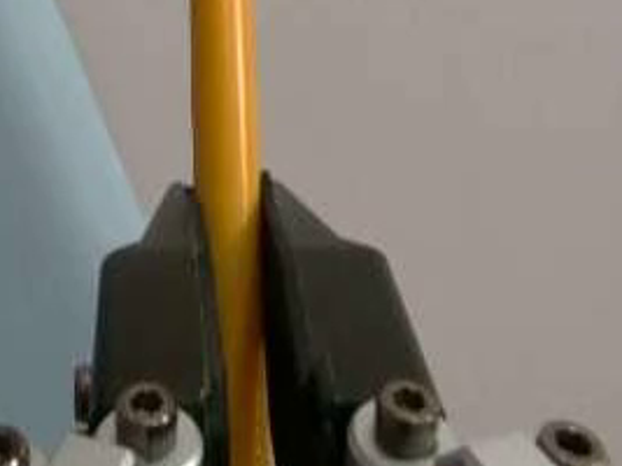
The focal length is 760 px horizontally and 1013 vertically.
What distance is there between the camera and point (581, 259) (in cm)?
67.8

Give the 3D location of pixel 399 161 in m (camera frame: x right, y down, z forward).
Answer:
(0.069, -0.044, 0.650)

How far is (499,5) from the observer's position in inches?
25.45

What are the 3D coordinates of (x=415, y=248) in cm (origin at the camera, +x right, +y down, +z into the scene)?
(8.3, 1.0, 65.9)

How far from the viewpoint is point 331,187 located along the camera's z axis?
64.5 centimetres

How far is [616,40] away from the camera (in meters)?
0.662

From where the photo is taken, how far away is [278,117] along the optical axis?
633 mm

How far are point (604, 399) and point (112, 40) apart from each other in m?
0.470

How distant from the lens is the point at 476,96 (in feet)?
2.140

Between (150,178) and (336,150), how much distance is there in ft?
0.509

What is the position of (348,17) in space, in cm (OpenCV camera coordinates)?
(2.7, -13.0, 63.2)

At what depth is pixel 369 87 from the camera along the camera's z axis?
64.0 cm

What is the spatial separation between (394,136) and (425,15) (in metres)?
0.076

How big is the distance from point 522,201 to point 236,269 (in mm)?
577

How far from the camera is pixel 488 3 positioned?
2.115 ft

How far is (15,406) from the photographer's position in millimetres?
490
